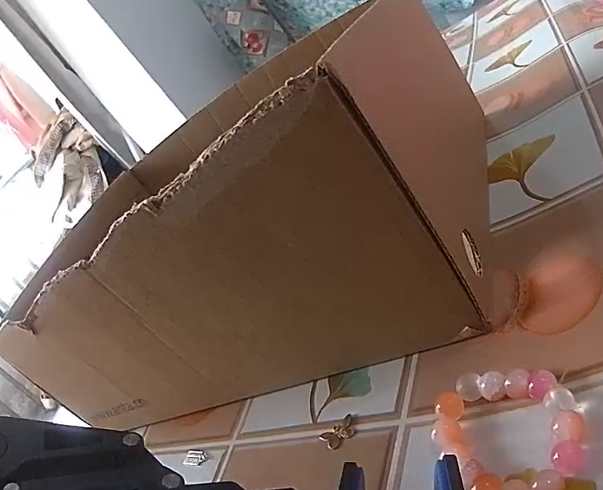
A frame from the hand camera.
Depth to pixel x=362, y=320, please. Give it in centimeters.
18.4

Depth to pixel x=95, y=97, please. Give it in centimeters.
184.1

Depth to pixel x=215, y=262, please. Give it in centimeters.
18.2

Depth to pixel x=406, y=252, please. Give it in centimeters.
15.9

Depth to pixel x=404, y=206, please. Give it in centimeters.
14.8

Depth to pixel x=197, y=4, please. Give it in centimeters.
203.5

